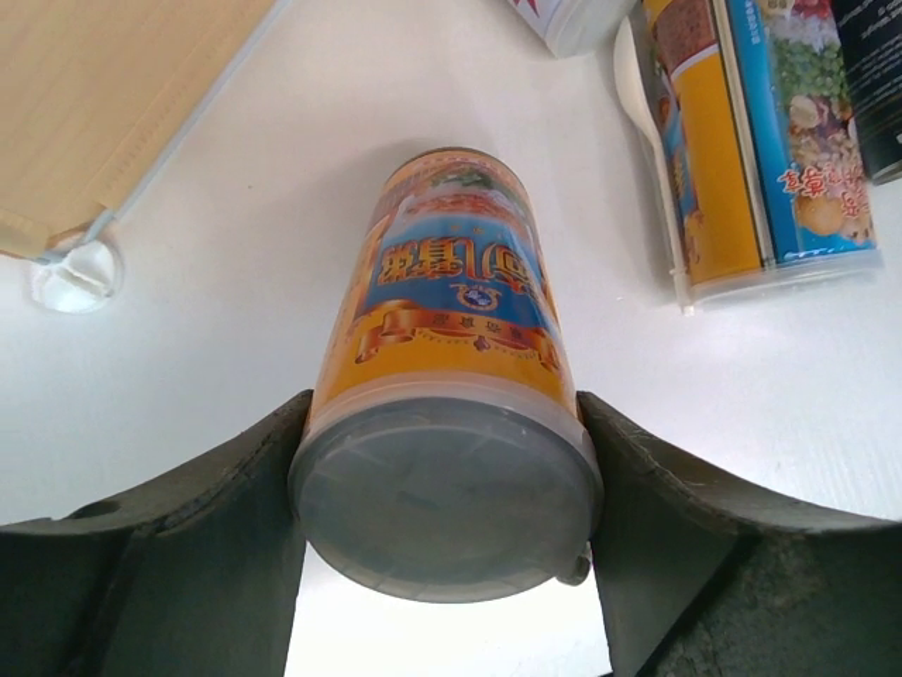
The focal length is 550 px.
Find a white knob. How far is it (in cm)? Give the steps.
Location: (78, 270)
Edges: (66, 253), (89, 312)
Size in pixels = sqrt((89 - 66)**2 + (312 - 253)**2) = 63 px
True size ~ 2.6 cm
Depth = focal length * true size / size in pixels = 550 * 2.6 / 63 = 22.7 cm
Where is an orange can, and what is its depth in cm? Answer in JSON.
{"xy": [451, 312], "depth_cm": 11.7}
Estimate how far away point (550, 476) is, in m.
0.100
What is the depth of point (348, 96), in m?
0.250
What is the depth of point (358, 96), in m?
0.250
